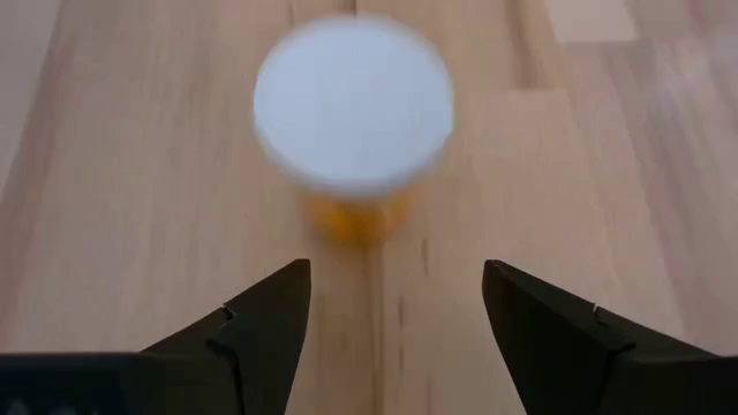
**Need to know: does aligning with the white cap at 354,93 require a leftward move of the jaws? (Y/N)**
Y.

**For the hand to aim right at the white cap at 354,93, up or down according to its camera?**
Up, in its own frame.

